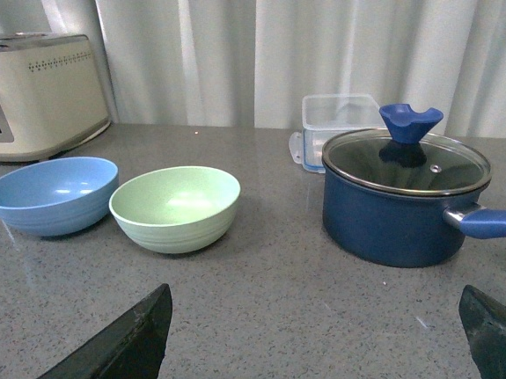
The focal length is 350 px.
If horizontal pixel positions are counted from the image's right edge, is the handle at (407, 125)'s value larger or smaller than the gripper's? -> smaller
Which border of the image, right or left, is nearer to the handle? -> right
